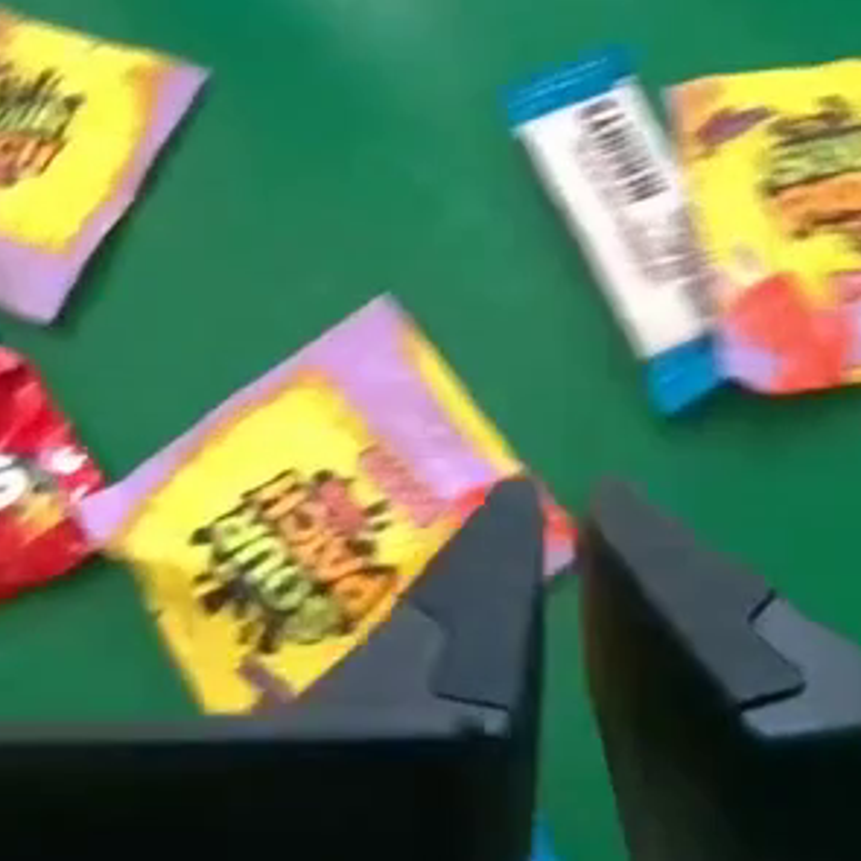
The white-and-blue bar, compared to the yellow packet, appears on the right side in the image.
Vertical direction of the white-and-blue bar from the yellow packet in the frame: up
